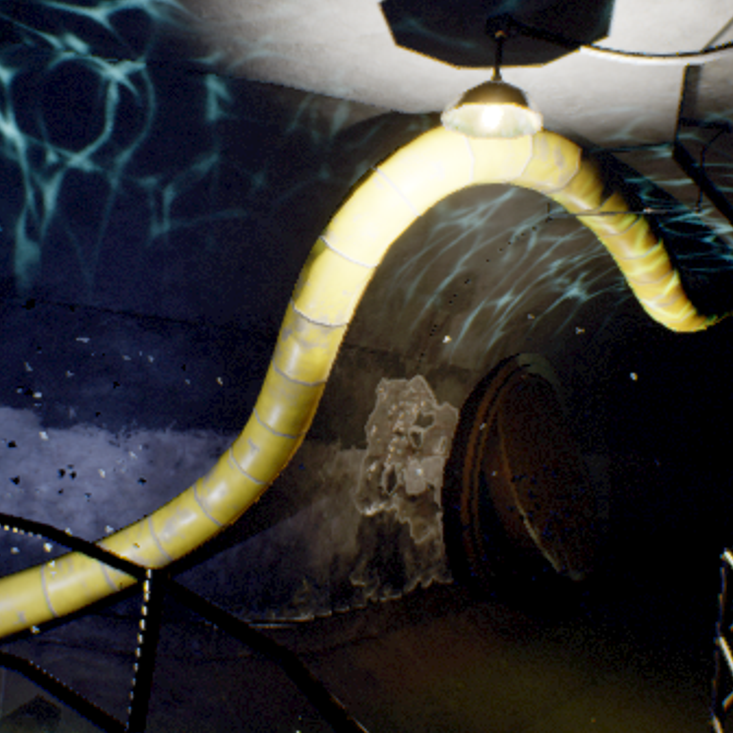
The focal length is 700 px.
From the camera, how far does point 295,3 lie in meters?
3.29

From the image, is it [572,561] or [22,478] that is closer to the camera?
[22,478]

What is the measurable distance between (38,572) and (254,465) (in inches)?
75.0

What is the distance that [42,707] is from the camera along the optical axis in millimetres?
5025

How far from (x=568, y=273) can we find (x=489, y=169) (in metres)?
4.21

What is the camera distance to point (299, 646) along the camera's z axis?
648cm

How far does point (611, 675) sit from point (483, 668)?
1.99 m

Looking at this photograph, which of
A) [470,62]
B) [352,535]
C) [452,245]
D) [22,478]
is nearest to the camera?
[470,62]

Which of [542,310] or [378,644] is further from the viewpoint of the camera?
[542,310]

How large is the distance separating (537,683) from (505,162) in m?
5.64

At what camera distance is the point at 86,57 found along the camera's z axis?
4263 millimetres

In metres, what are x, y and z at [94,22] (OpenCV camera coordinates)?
(-1.54, -1.96, 3.63)

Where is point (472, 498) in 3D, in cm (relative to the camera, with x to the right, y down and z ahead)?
(114, 145, 833)

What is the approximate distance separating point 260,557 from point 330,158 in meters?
3.51

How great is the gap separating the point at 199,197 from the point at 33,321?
182cm

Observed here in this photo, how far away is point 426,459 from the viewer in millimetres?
8025

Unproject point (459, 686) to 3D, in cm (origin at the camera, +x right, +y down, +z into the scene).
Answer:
(82, 301, 719)

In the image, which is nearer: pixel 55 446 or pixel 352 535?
pixel 55 446

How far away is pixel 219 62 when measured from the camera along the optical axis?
403 cm

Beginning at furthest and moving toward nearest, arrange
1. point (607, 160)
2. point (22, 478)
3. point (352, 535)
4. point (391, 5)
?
point (352, 535), point (22, 478), point (607, 160), point (391, 5)

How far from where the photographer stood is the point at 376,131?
499 centimetres

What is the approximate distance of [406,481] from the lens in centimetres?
775

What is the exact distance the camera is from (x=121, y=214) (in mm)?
5373
